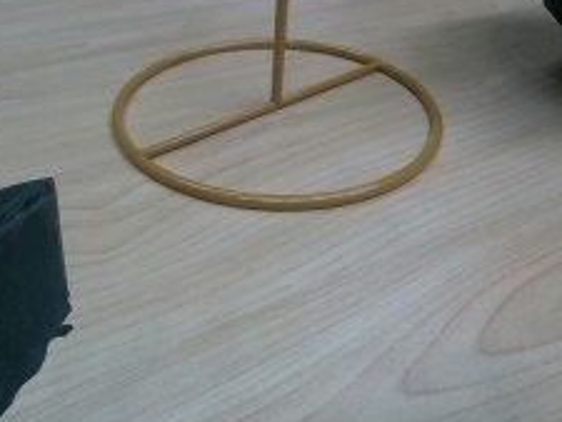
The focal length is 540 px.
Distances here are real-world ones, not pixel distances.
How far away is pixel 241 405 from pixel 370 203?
99 millimetres

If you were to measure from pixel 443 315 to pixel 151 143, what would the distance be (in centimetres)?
14.5

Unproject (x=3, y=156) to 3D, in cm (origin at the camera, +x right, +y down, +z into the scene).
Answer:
(-12.1, -2.4, 23.3)

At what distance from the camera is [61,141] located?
0.244 metres

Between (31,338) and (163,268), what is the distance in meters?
0.106

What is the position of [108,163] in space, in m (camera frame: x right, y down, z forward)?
(-0.074, -0.020, 0.231)

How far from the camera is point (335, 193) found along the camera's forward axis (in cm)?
21.4

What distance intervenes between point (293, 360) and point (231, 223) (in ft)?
0.209

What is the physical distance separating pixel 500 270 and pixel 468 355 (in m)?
0.040

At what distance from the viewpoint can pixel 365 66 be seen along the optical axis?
0.996 feet

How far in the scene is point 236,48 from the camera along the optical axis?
0.324 metres

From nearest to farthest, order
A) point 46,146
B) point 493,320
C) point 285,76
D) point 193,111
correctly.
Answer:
point 493,320 → point 46,146 → point 193,111 → point 285,76

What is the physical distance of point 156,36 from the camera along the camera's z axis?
1.124 ft

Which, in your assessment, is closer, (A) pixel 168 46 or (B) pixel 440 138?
(B) pixel 440 138

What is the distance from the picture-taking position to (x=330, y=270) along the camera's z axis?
186mm

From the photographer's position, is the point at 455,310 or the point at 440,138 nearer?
the point at 455,310

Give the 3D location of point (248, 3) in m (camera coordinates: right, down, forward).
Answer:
(-0.024, -0.154, 0.395)

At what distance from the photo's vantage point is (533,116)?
275 mm

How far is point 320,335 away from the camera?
0.165 meters

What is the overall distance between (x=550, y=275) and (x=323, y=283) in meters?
0.079

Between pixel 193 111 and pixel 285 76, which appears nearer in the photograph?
pixel 193 111

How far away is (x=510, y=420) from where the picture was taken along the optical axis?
14.6 cm

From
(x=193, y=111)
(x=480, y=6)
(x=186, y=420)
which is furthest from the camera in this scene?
(x=480, y=6)
